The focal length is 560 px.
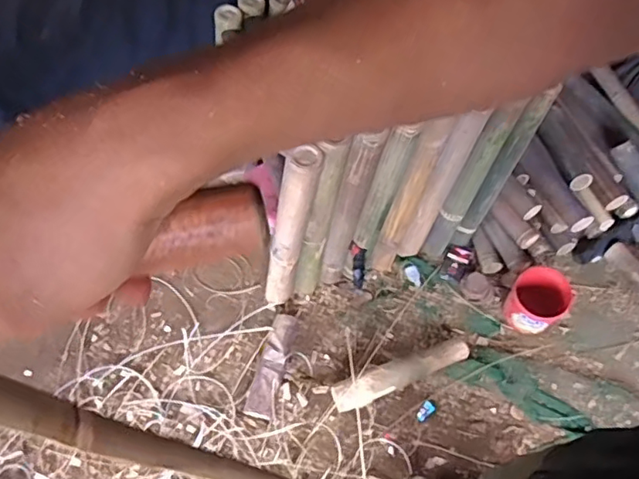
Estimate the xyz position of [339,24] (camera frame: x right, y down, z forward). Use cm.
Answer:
(0.7, -7.0, 18.1)

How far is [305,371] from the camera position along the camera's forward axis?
147.4 cm

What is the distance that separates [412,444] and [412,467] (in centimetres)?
5.5

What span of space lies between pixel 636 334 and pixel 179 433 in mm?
1211

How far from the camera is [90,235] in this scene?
0.563 feet

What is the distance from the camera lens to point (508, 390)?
4.610 ft

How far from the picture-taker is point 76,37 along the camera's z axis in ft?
5.644

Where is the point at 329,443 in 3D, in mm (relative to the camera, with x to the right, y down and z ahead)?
(25, 500, 1378)

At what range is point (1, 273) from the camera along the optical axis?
172 millimetres

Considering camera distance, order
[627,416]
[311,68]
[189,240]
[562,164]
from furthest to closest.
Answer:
[562,164], [627,416], [189,240], [311,68]

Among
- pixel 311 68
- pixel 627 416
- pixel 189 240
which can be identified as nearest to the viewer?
pixel 311 68

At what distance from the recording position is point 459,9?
194 mm

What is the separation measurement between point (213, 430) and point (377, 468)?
16.29 inches

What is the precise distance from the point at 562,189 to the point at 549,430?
2.033 ft

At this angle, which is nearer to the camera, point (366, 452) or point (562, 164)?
point (366, 452)

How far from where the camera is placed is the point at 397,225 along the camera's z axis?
1.476 meters

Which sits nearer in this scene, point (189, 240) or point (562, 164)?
point (189, 240)

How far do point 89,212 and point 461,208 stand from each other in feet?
4.519

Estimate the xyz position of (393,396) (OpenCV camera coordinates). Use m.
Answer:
(0.187, 0.397, 1.415)

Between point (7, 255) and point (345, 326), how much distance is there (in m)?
1.387

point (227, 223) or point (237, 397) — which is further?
point (237, 397)

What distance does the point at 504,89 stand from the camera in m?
0.224

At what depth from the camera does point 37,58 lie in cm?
172.7
